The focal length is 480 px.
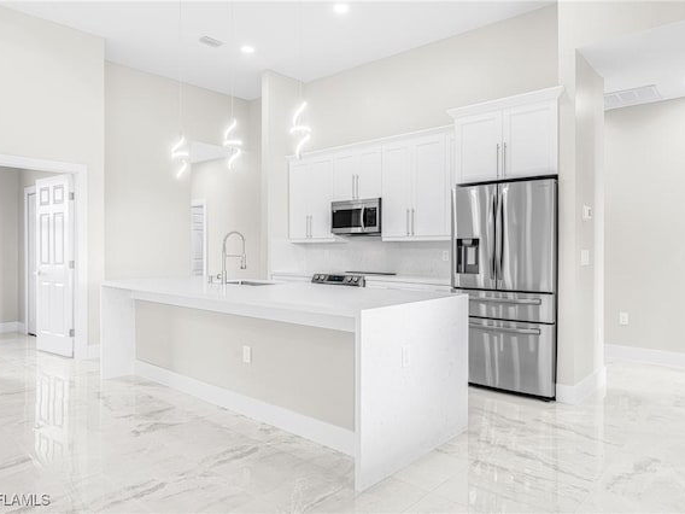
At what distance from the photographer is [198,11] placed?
457 centimetres

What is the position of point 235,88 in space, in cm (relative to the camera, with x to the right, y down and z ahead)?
(-150, -236, 677)

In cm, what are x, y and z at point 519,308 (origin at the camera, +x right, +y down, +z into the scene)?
(142, 41, 383)

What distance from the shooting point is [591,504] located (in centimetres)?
217

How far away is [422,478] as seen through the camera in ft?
8.02

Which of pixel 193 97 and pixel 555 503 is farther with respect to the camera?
pixel 193 97

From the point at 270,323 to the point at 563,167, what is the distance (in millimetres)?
2530

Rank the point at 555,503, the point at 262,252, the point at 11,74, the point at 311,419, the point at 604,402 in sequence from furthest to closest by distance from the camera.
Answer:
the point at 262,252 → the point at 11,74 → the point at 604,402 → the point at 311,419 → the point at 555,503

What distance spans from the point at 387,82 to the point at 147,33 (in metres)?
2.63

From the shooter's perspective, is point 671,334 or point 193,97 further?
point 193,97

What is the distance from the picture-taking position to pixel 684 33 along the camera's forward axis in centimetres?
334

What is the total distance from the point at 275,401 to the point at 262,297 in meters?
0.74

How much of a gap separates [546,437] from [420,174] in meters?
2.78

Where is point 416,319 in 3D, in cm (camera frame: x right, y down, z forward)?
(41, 35, 266)

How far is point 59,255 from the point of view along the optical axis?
5409 millimetres

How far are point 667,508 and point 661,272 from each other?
3465 millimetres

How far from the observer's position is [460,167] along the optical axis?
4237 millimetres

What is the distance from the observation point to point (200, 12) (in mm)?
4591

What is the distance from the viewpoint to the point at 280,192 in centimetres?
616

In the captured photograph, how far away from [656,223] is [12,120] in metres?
6.48

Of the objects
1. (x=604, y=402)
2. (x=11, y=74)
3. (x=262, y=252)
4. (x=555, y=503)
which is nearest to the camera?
(x=555, y=503)

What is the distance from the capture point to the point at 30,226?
675 centimetres

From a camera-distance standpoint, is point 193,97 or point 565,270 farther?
point 193,97
